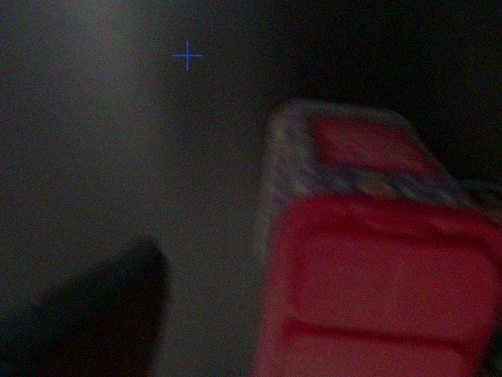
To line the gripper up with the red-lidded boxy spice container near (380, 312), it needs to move 0.8 cm right.
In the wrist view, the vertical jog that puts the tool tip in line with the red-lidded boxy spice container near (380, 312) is 0.2 cm down.
